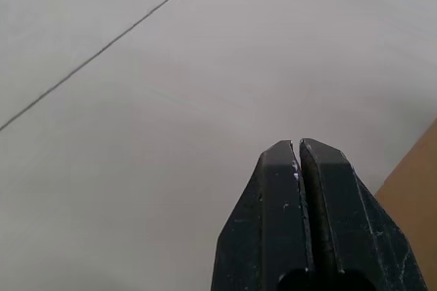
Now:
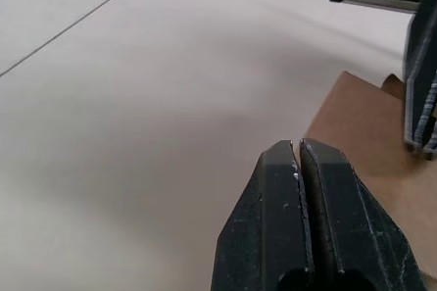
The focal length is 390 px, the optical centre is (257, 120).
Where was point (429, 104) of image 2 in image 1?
moved
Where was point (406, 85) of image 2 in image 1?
moved
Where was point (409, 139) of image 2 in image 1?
moved
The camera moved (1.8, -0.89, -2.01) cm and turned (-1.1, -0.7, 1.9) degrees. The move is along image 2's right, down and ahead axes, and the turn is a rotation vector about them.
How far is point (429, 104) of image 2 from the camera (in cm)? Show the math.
Match in image 1: it moved, so can't triangulate
Depth by eye ≈ 10.3 cm
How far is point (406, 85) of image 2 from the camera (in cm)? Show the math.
Match in image 1: it moved, so can't triangulate
Depth by eye ≈ 10.7 cm
